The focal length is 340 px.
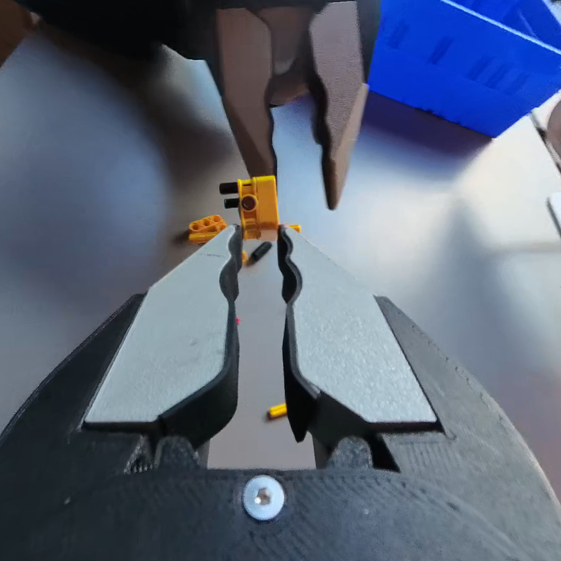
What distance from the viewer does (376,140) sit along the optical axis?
1.140 feet

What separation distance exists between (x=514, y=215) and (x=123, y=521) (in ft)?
1.386

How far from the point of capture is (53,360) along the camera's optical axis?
0.552ft

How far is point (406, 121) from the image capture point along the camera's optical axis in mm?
383

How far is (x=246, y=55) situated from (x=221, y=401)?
16.4 cm

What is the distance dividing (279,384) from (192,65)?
0.295 m

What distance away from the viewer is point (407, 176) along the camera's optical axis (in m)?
0.336

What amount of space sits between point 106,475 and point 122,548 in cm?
1.3

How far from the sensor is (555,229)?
0.377m

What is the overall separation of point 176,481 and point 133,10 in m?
0.334

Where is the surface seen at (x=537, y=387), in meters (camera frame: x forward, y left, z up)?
(0.266, -0.186, -0.076)

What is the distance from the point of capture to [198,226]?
225mm

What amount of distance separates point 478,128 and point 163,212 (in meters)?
0.392

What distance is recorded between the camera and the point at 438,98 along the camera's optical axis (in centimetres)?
38.5

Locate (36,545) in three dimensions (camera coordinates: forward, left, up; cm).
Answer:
(4.5, 3.2, -3.4)

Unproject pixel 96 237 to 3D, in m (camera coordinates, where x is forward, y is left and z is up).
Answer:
(0.204, 0.113, 0.027)

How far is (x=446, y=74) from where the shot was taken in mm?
359

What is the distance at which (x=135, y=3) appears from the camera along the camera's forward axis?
9.84 inches
